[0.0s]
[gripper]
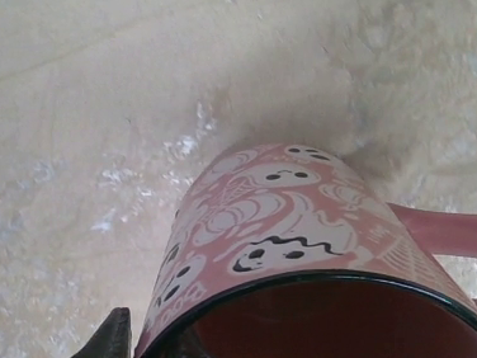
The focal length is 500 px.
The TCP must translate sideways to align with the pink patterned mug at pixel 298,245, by 31 millimetres to the right.
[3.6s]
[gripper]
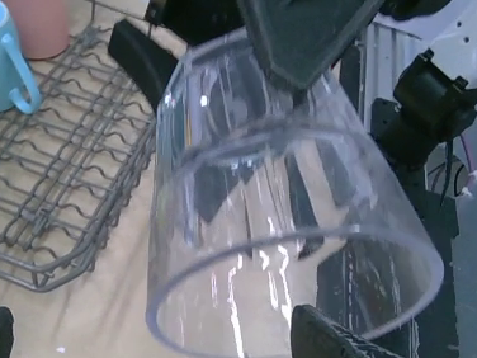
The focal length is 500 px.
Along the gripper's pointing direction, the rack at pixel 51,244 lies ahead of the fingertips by 246 millimetres.
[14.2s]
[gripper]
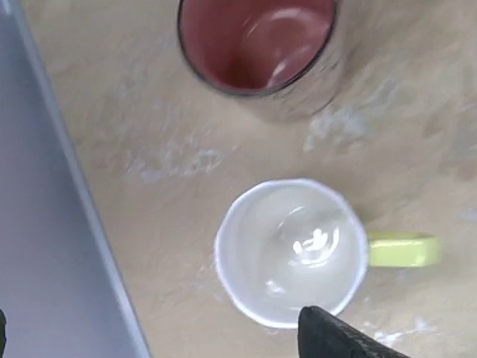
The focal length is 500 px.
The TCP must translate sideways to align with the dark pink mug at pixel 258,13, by 67 millimetres to the right.
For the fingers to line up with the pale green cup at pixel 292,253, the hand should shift 98 millimetres to the right.
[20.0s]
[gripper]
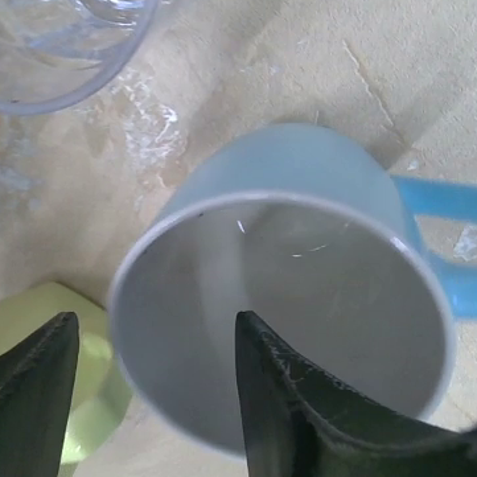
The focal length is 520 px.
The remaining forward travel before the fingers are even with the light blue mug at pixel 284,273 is 61 millimetres.
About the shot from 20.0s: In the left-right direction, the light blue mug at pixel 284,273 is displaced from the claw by 53 millimetres to the right.
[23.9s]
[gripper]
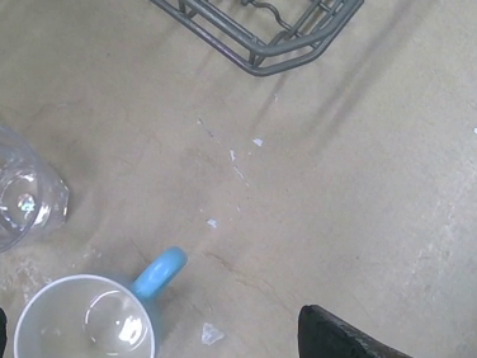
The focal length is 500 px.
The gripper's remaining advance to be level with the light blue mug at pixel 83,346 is 112 millimetres.
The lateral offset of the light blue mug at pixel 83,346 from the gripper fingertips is 64 millimetres to the left.
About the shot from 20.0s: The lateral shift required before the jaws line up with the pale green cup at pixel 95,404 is 21 millimetres to the left.
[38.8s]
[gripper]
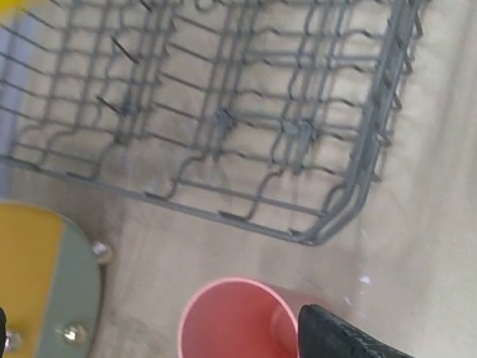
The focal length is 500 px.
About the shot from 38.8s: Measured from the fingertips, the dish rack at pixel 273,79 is 360 millimetres away.
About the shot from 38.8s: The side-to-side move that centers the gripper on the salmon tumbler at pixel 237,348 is 55 millimetres to the right.
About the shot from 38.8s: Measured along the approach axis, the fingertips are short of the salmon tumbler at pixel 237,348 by 111 millimetres.
